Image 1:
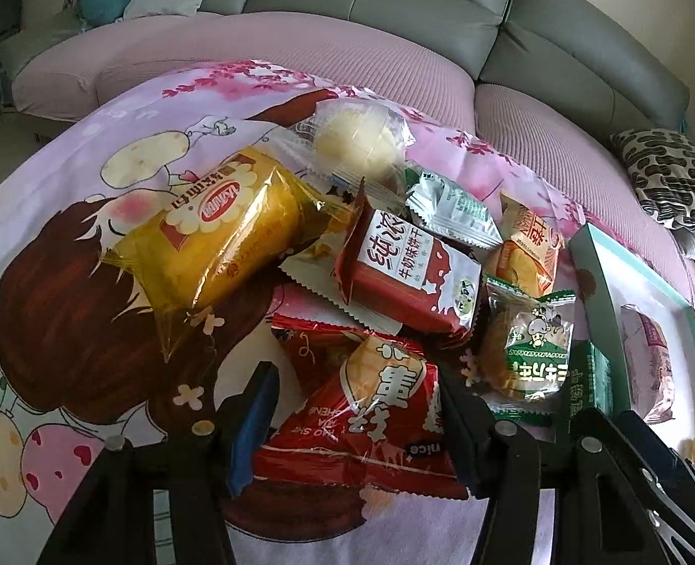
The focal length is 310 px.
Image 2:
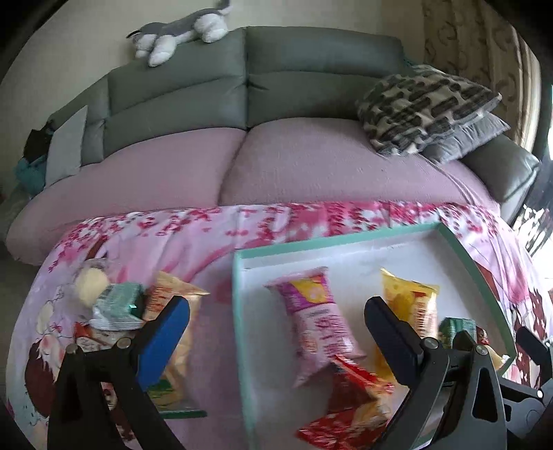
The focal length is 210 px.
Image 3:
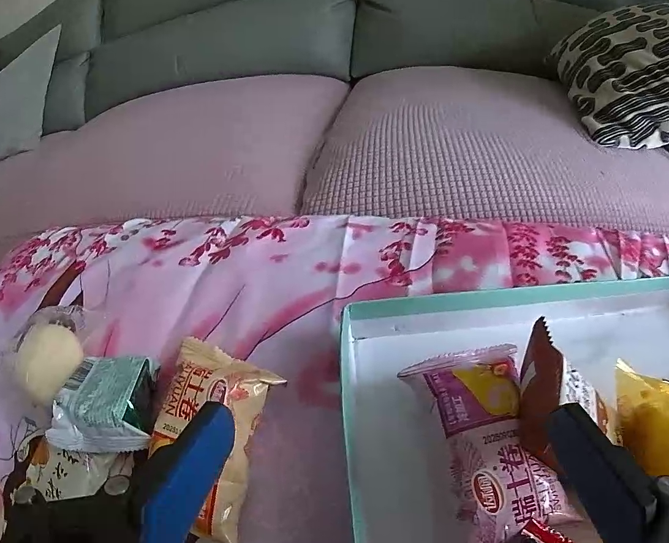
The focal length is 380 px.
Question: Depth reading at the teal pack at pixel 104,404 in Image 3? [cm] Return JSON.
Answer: {"answer_cm": 16.4}

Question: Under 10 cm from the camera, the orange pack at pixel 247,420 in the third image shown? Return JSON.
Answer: {"answer": false}

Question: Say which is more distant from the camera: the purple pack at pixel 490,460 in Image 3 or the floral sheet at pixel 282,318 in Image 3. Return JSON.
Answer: {"answer": "floral sheet"}

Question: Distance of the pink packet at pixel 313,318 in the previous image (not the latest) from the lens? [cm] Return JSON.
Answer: {"answer_cm": 16.0}

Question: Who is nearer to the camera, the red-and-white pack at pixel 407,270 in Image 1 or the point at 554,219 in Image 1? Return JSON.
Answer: {"answer": "red-and-white pack at pixel 407,270 in Image 1"}

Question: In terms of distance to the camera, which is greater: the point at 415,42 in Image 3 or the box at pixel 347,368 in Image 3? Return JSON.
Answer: {"answer": "point at 415,42 in Image 3"}

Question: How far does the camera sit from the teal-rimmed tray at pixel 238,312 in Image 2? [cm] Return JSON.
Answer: {"answer_cm": 17.9}

